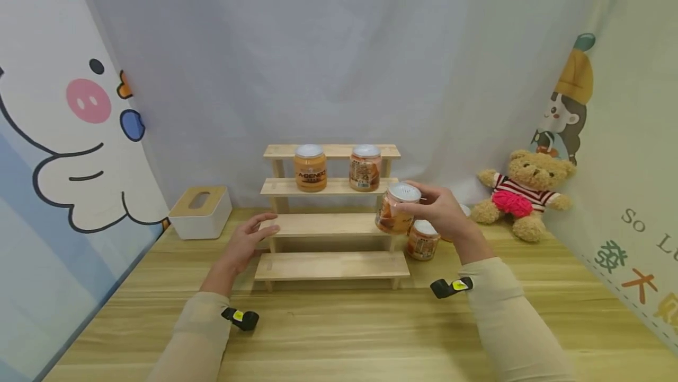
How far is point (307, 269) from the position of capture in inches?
20.70

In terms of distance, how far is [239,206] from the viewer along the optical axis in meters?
0.77

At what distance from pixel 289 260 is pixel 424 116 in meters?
0.52

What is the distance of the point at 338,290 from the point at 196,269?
0.32 metres

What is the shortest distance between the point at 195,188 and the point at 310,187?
0.37 metres

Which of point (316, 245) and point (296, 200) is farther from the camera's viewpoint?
point (296, 200)

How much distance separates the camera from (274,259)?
0.55 metres

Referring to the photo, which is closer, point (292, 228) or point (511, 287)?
point (511, 287)

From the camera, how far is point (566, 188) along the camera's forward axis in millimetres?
680

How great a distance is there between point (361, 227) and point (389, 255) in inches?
3.72

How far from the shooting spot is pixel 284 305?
51.7 centimetres

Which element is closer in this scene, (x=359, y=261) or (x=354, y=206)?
(x=359, y=261)

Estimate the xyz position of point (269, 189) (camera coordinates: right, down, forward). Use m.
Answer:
(-0.157, -0.005, 0.566)

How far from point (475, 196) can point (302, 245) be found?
0.53 m

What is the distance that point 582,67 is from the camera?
2.033 ft

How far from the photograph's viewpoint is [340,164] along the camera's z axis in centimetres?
76.5

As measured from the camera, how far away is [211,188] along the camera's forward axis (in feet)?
2.32

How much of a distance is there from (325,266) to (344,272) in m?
0.04

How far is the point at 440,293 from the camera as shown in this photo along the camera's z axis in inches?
16.76

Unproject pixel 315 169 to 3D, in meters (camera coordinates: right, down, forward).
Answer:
(-0.054, -0.050, 0.529)

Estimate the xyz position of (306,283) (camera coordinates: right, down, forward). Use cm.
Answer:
(-7.8, 21.0, 55.8)

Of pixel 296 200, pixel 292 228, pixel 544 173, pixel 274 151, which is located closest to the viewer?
pixel 292 228

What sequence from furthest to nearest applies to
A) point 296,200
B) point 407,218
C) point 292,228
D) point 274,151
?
point 296,200
point 274,151
point 292,228
point 407,218
